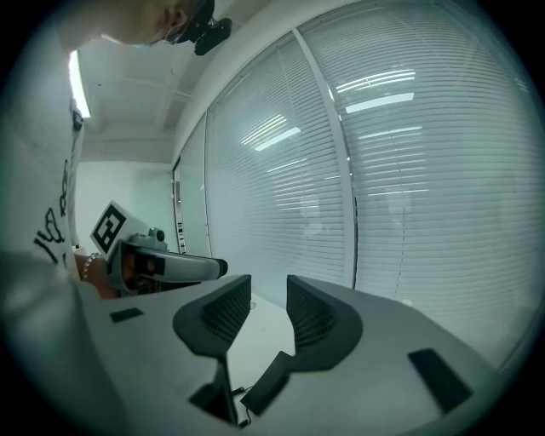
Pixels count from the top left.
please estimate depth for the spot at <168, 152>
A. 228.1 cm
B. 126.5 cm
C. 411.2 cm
A

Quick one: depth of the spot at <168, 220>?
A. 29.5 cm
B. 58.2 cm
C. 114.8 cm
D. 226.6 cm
D

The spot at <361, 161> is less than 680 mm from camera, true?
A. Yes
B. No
A

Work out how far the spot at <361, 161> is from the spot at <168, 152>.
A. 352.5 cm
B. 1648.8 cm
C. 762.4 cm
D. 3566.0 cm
A

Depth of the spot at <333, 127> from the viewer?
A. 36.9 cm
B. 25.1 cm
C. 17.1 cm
A

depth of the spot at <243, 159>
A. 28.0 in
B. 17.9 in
A

